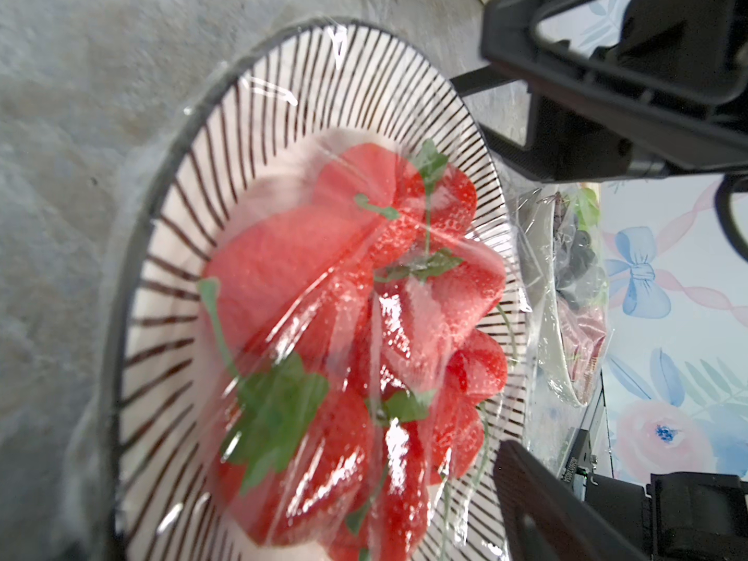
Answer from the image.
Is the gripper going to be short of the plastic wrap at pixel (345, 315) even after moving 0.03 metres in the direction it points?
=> no
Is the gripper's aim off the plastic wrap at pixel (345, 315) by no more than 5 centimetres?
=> yes
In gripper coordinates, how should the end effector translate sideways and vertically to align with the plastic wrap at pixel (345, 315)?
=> 0.002 metres left, 0.031 metres up
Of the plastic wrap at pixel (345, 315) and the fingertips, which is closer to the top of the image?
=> the plastic wrap at pixel (345, 315)
